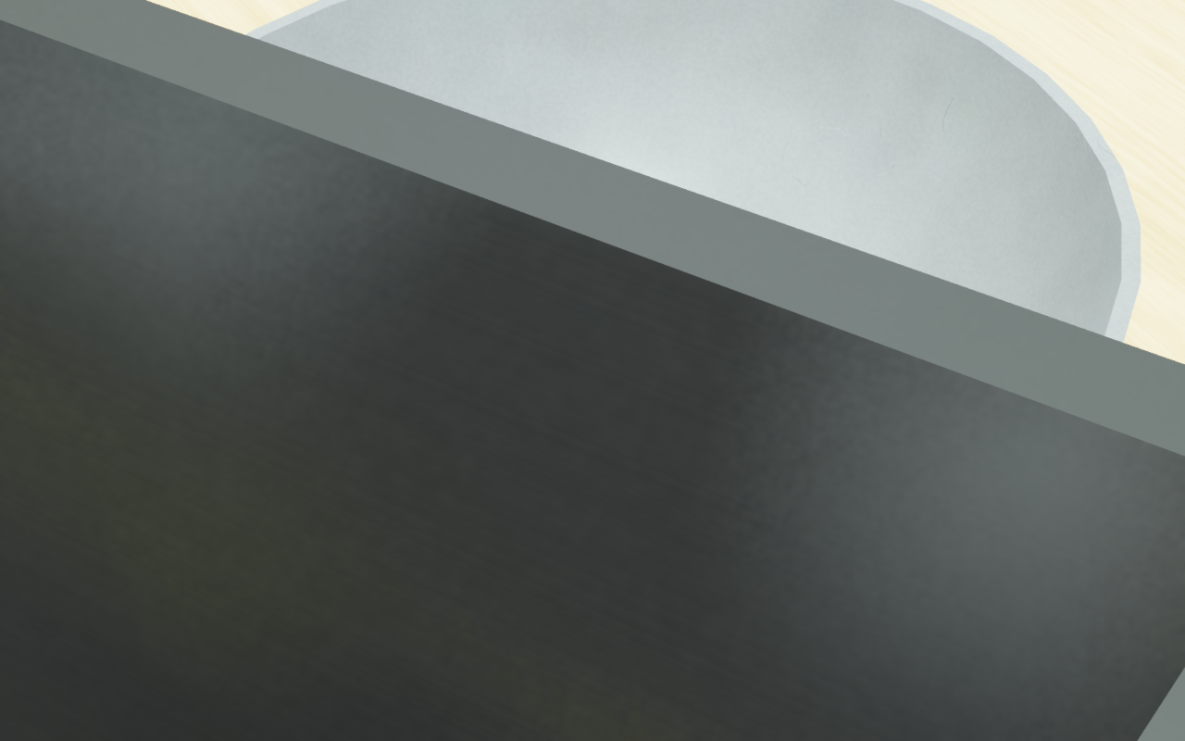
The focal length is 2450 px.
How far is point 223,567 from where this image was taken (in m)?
0.262

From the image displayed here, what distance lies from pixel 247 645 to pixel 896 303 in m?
0.104

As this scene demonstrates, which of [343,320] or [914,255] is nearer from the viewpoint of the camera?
[343,320]

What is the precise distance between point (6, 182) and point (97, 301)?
1.5cm

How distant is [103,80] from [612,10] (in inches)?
10.06

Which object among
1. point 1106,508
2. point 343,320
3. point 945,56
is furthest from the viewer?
point 945,56

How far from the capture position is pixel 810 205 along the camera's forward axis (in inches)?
18.23

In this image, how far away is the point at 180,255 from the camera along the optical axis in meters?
0.234

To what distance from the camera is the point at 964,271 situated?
1.436 ft

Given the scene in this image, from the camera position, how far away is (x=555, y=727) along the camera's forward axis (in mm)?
243

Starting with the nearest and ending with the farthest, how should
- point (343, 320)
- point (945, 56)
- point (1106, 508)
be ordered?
point (1106, 508)
point (343, 320)
point (945, 56)

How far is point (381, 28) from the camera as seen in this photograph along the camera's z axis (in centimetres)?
46.4

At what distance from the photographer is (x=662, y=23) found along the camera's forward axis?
47.2cm

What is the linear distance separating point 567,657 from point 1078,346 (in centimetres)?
6.9

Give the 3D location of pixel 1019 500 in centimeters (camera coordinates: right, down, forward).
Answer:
(3.3, 1.0, 18.9)

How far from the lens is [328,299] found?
0.225 meters

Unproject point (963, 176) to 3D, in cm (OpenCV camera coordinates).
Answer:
(6.7, -3.5, 44.4)

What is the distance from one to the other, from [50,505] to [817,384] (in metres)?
0.114

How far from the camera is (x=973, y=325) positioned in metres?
0.189

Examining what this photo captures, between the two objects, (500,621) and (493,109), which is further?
(493,109)

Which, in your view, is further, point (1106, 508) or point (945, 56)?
point (945, 56)

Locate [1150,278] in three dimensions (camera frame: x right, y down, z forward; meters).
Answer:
(0.107, -0.018, 0.470)

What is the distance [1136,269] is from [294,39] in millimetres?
163
